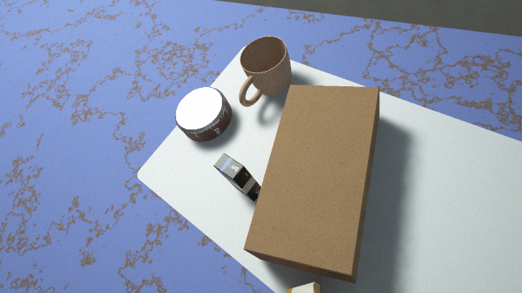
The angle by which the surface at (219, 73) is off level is 1 deg.
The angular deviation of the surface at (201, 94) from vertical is 90 deg.
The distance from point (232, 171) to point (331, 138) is 4.7 inches.
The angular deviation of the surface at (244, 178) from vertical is 0 deg.
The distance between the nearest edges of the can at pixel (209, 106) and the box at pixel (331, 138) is 4.1 inches.
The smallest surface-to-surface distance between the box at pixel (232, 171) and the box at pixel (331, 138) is 0.8 inches.
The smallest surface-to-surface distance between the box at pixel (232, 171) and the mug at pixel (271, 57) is 3.9 inches.
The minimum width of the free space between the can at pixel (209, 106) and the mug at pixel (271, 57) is 1.0 inches.
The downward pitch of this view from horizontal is 56 deg.
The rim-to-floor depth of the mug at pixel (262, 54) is 2.4 inches.
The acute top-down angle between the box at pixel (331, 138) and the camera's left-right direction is 74 deg.
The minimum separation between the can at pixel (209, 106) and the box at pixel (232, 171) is 3.4 inches.
